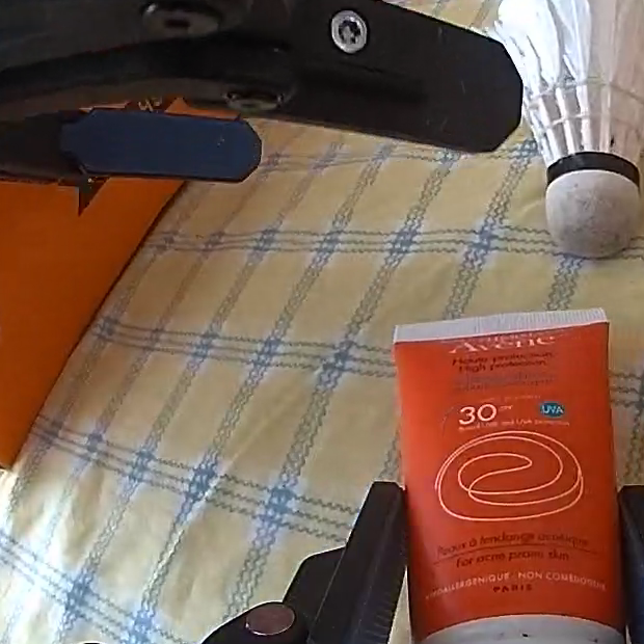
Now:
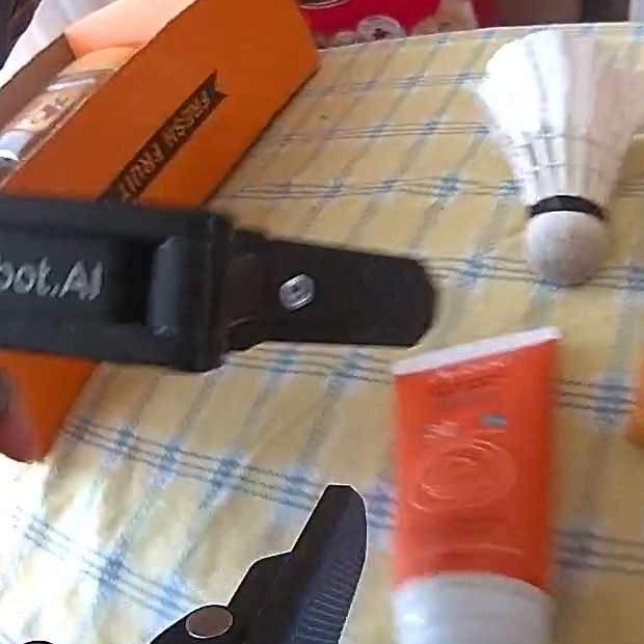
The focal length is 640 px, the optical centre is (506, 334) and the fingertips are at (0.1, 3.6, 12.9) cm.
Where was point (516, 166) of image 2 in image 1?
[533, 122]
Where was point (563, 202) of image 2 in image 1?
[588, 159]
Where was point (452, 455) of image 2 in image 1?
[494, 448]
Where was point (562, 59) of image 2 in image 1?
out of view
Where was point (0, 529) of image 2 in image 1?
out of view
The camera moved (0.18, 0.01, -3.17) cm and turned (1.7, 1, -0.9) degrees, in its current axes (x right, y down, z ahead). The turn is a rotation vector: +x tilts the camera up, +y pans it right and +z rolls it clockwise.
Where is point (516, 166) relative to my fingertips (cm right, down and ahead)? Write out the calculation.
In image 1: (533, 122)
Lens distortion: too large to triangulate
Depth ≈ 21.9 cm
Right of the camera ≈ 0.4 cm
Down from the camera ≈ -5.9 cm
From the fingertips = (right, down, depth) - fingertips = (0.4, -5.9, 21.9) - (0.1, 3.6, 12.9) = (0.3, -9.5, 9.0) cm
Is that point where the fingertips would close? no
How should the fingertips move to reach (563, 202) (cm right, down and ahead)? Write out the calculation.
In image 1: (588, 159)
Lens distortion: too large to triangulate
Depth ≈ 20.2 cm
Right of the camera = (x - centre x) * depth / focal length = (563 - 506) * 20.2 / 640 = 1.8 cm
Down from the camera = (y - centre y) * depth / focal length = (202 - 334) * 20.2 / 640 = -4.2 cm
From the fingertips = (right, down, depth) - fingertips = (1.8, -4.2, 20.2) - (0.1, 3.6, 12.9) = (1.7, -7.8, 7.3) cm
Is that point where the fingertips would close? no
